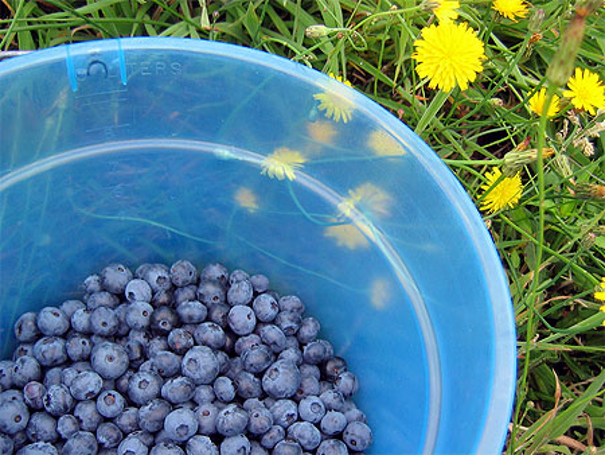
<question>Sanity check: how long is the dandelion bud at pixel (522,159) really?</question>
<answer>20 mm</answer>
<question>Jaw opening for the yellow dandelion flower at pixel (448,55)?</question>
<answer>28 mm</answer>
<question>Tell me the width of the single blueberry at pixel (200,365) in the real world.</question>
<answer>16 mm</answer>
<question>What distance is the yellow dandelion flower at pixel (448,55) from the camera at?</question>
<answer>389 mm</answer>
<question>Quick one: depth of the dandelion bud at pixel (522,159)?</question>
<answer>369 mm</answer>
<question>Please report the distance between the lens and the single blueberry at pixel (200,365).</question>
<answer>411 mm</answer>
